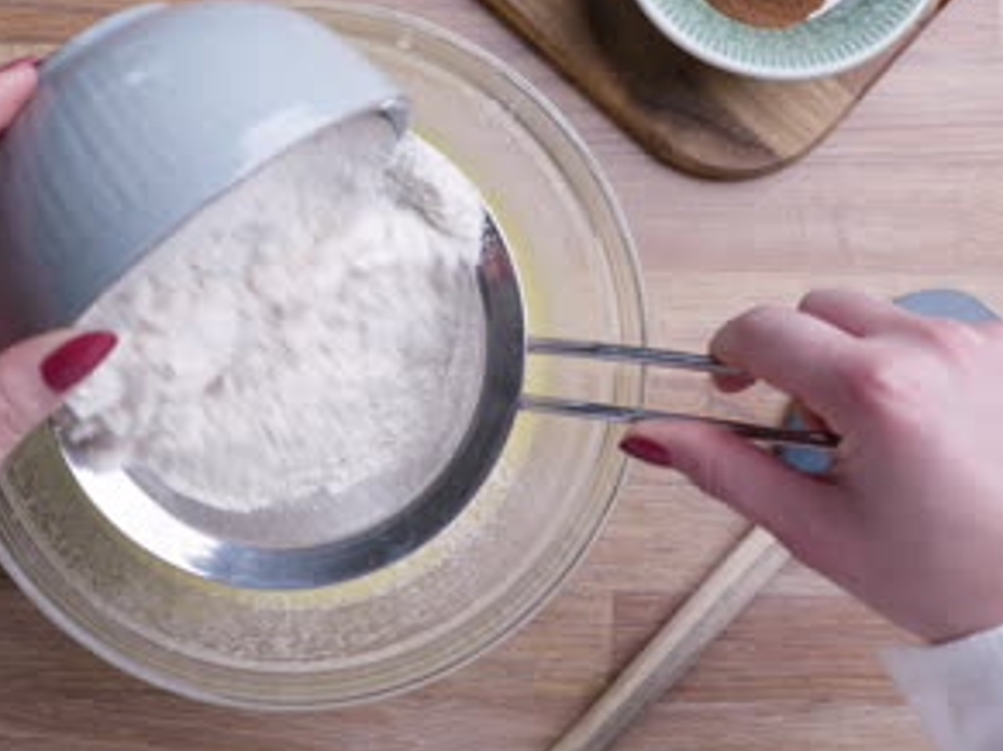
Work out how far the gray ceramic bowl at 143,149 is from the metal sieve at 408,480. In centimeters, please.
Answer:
20.2 cm
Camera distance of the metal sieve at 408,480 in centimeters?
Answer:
63.7 cm
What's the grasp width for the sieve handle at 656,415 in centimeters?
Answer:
2.2 cm
